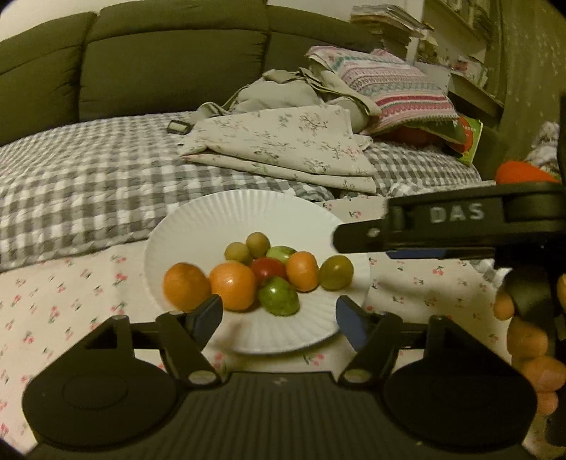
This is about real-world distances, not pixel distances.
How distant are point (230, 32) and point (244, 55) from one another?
96 millimetres

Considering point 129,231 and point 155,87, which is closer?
point 129,231

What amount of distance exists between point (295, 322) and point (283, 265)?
0.057 metres

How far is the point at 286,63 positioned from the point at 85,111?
64.7cm

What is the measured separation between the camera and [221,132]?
43.0 centimetres

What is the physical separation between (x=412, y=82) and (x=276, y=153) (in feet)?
1.504

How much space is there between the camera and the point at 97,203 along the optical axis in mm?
262

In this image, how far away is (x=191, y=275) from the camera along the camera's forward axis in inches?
7.37

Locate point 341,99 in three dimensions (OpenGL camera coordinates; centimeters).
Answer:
(13.2, 29.2, -48.9)

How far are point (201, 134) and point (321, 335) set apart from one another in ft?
1.171

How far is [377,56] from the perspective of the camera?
1.955 feet

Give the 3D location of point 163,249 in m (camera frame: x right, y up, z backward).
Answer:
(-0.112, -0.011, -0.237)

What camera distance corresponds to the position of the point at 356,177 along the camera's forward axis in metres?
0.401

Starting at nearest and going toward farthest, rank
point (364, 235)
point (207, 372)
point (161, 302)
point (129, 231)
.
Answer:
point (207, 372) → point (364, 235) → point (161, 302) → point (129, 231)

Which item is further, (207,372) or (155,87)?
(155,87)

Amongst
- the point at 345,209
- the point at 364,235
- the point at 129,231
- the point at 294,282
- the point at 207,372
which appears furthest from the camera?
the point at 345,209

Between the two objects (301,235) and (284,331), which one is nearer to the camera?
(284,331)

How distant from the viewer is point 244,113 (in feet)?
1.604

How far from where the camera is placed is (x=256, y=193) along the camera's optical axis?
32.0 centimetres

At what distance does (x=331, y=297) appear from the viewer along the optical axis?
0.740 ft

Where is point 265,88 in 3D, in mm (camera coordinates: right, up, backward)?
(-34, 374, -585)

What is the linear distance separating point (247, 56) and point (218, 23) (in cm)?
15.3

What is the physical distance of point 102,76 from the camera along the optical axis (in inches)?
20.71
